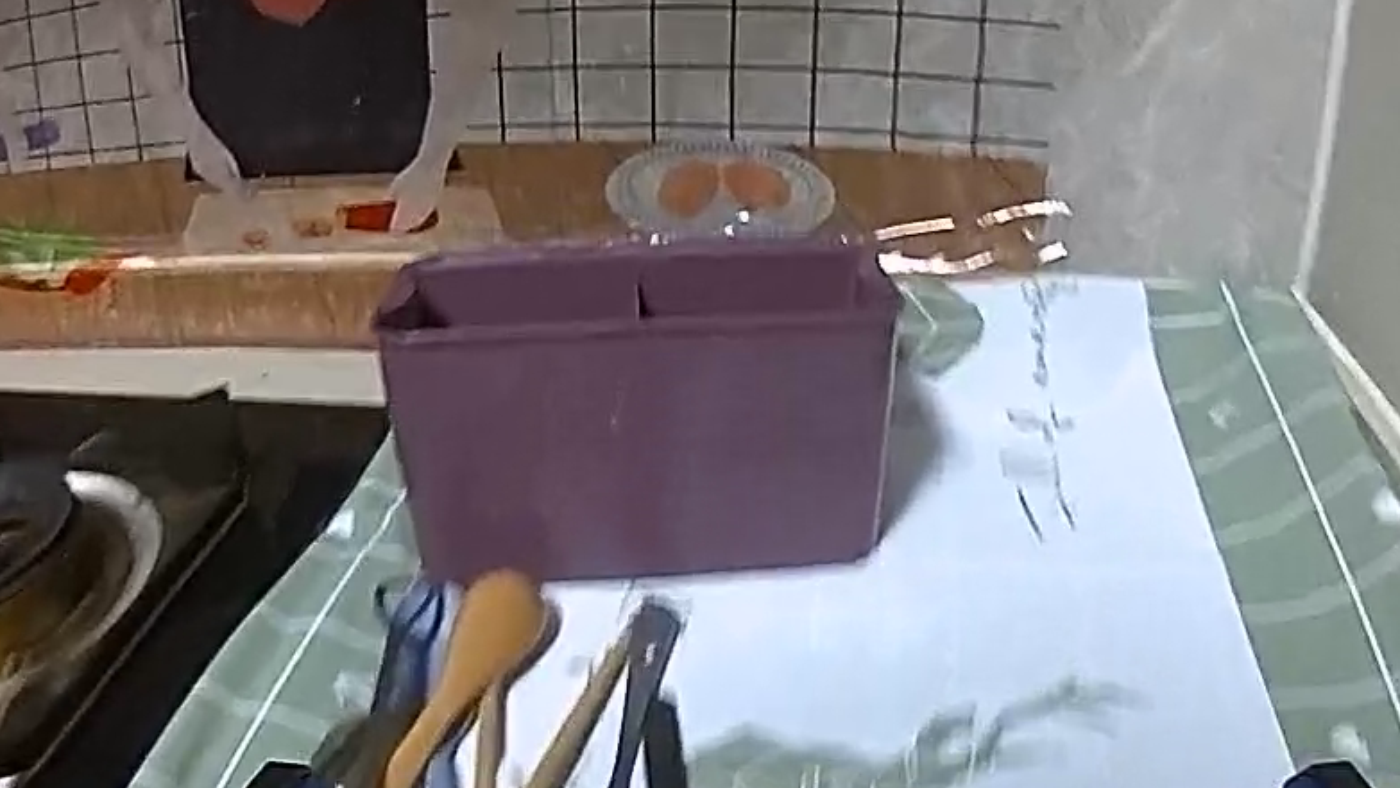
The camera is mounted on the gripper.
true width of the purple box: 17.9 centimetres
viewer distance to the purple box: 37.8 centimetres
